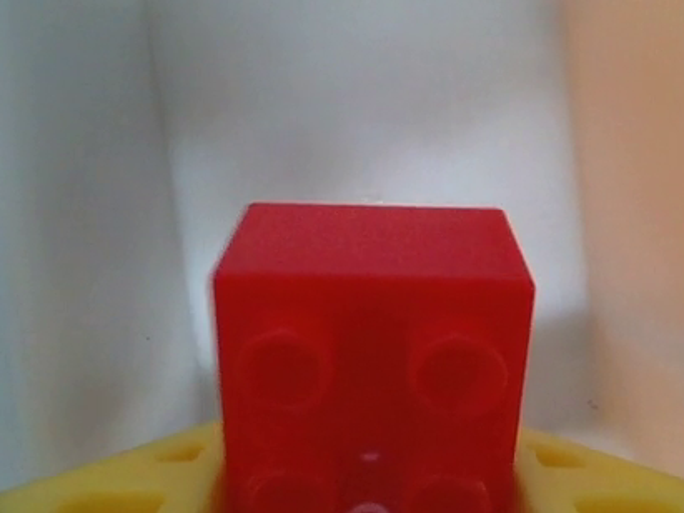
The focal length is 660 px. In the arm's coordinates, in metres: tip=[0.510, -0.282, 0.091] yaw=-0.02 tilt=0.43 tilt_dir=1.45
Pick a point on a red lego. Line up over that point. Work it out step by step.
Red lego: at (373, 325)
Going straight down, the gripper lands at: (370, 454)
Offset right in the picture ≈ -0.001 m
Offset up in the picture ≈ 0.024 m
Picture right, in the arm's axes = (cos(yaw), sin(yaw)) = (cos(-0.02), sin(-0.02)) = (1.000, -0.020)
Picture up, in the arm's axes = (-sin(yaw), cos(yaw)) = (0.020, 1.000)
Move = offset right * picture right + offset up * picture up = -0.001 * (1.000, -0.020) + 0.024 * (0.020, 1.000) = (-0.001, 0.024) m
Target = tip + move = (0.510, -0.282) + (-0.001, 0.024) = (0.509, -0.258) m
Distance to move = sqrt((-0.001)^2 + 0.024^2) = 0.024 m
Lined up to begin with (within 0.02 m)? 0.024 >= 0.02, so no
